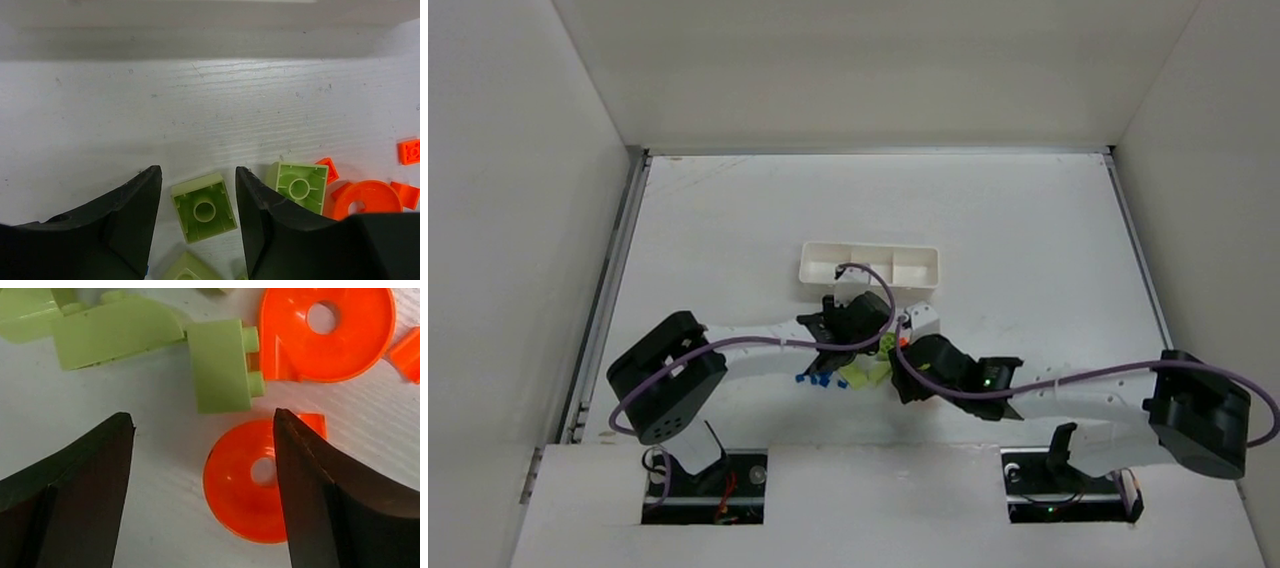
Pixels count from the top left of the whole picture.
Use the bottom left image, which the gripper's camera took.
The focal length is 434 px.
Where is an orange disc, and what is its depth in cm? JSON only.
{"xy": [243, 482], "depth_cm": 17.1}
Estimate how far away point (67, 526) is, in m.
0.09
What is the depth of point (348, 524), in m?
0.07
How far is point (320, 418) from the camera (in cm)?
15.8
